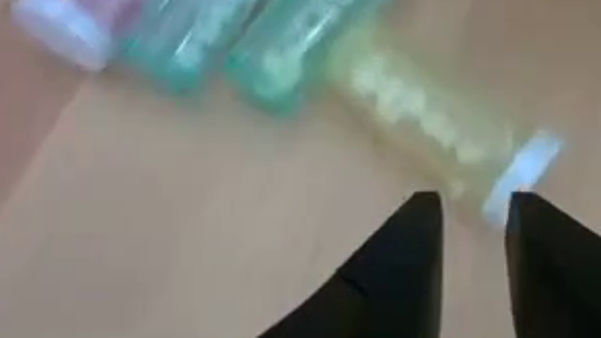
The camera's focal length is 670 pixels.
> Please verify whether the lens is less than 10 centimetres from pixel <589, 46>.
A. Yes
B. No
B. No
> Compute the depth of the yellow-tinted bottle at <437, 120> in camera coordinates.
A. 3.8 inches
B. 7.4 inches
B. 7.4 inches
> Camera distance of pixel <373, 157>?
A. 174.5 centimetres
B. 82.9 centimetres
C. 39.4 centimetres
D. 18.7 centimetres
D. 18.7 centimetres
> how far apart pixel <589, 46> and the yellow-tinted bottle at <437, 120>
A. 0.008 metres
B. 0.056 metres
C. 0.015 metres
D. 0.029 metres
B. 0.056 metres
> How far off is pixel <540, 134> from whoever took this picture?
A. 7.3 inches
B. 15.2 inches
A. 7.3 inches
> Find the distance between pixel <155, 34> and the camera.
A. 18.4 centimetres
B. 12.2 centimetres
A. 18.4 centimetres
